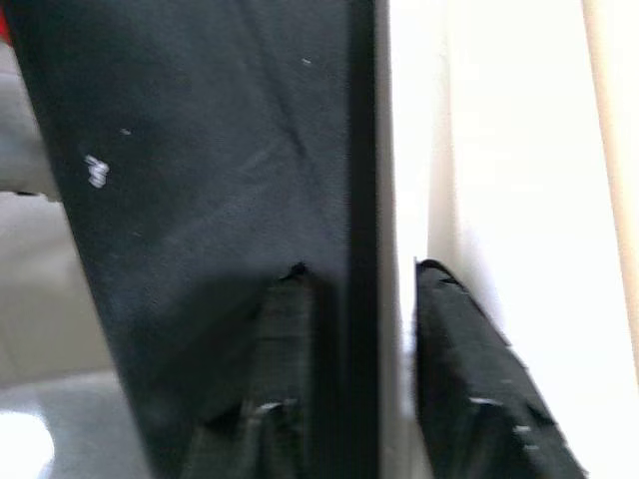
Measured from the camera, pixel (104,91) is 0.113 m away.
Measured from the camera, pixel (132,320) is 0.100 m away.
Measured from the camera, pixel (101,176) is 0.107 m away.
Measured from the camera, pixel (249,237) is 0.106 m away.
